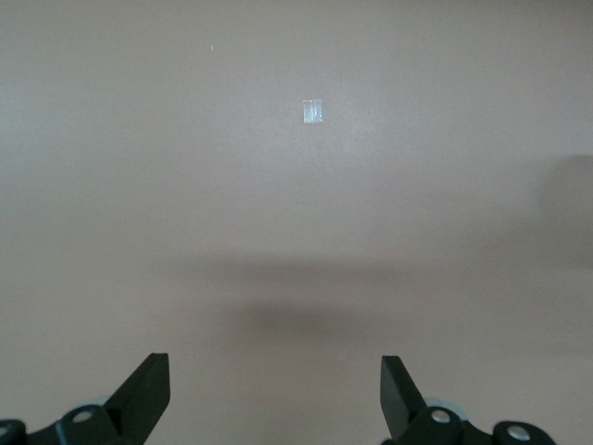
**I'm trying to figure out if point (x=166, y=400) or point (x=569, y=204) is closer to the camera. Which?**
Point (x=166, y=400).

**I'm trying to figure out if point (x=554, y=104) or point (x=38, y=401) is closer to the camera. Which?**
Point (x=554, y=104).

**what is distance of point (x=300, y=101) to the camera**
48.5 centimeters.

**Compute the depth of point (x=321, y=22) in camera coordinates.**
47.3 centimeters.

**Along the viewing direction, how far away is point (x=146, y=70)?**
48.9 centimeters.

